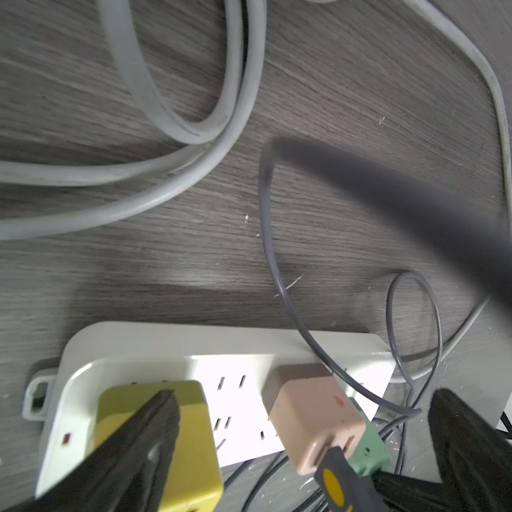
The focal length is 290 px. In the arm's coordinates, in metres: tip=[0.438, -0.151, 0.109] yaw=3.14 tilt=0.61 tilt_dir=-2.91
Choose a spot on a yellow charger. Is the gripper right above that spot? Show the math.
Yellow charger: at (193, 491)
Where the gripper would land: (213, 296)
Offset right in the image ~ -0.033 m
Offset up in the image ~ -0.033 m
Image right, in the arm's axes = (cos(yaw), sin(yaw)) = (cos(3.14), sin(3.14)) = (-1.000, 0.002)
Image up, in the arm's axes = (-sin(yaw), cos(yaw)) = (-0.002, -1.000)
Move = offset right * image right + offset up * image up = -0.033 * (-1.000, 0.002) + (-0.033) * (-0.002, -1.000) = (0.033, 0.033) m
Target = tip + move = (0.438, -0.151) + (0.033, 0.033) = (0.471, -0.118) m
Distance to move = sqrt(0.033**2 + 0.033**2) = 0.047 m
Lined up (within 0.02 m)? 0.047 >= 0.02, so no
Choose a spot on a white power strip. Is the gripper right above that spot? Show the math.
White power strip: at (116, 353)
Where the gripper would land: (213, 296)
Offset right in the image ~ -0.049 m
Offset up in the image ~ 0.000 m
Image right, in the arm's axes = (cos(yaw), sin(yaw)) = (cos(3.14), sin(3.14)) = (-1.000, 0.002)
Image up, in the arm's axes = (-sin(yaw), cos(yaw)) = (-0.002, -1.000)
Move = offset right * image right + offset up * image up = -0.049 * (-1.000, 0.002) + 0.000 * (-0.002, -1.000) = (0.049, 0.000) m
Target = tip + move = (0.438, -0.151) + (0.049, 0.000) = (0.487, -0.151) m
Distance to move = sqrt(0.049**2 + 0.000**2) = 0.049 m
Lined up (within 0.02 m)? 0.049 >= 0.02, so no
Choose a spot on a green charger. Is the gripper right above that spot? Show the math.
Green charger: at (369, 459)
Where the gripper would land: (213, 296)
Offset right in the image ~ 0.062 m
Offset up in the image ~ -0.090 m
Image right, in the arm's axes = (cos(yaw), sin(yaw)) = (cos(3.14), sin(3.14)) = (-1.000, 0.002)
Image up, in the arm's axes = (-sin(yaw), cos(yaw)) = (-0.002, -1.000)
Move = offset right * image right + offset up * image up = 0.062 * (-1.000, 0.002) + (-0.090) * (-0.002, -1.000) = (-0.062, 0.090) m
Target = tip + move = (0.438, -0.151) + (-0.062, 0.090) = (0.376, -0.061) m
Distance to move = sqrt((-0.062)**2 + 0.090**2) = 0.109 m
Lined up (within 0.02 m)? 0.109 >= 0.02, so no
